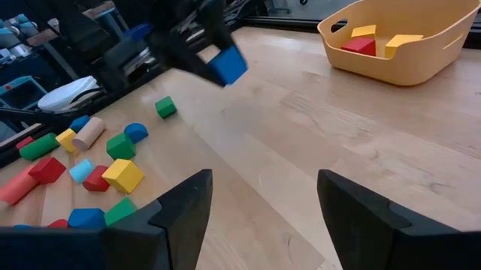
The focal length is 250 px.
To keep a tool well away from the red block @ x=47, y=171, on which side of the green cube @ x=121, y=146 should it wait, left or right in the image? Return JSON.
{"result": "right"}
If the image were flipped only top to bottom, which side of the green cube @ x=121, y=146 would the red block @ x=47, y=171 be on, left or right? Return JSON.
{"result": "left"}
